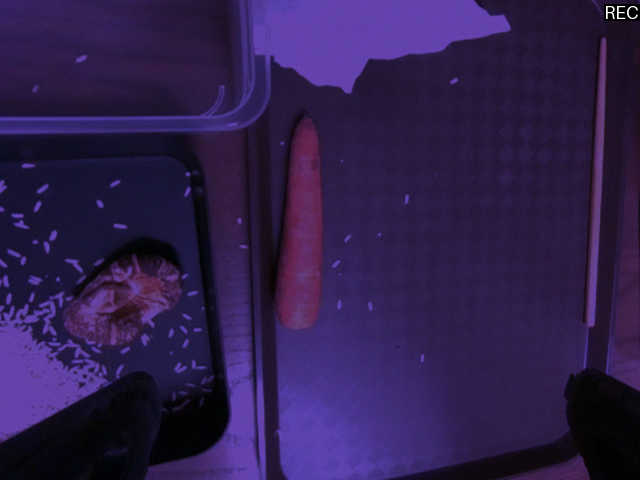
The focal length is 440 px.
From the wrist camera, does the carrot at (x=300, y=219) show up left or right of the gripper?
left

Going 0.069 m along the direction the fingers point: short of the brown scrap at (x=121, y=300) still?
yep

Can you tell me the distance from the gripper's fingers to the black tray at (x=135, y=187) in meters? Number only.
0.225

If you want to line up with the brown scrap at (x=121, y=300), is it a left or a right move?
left

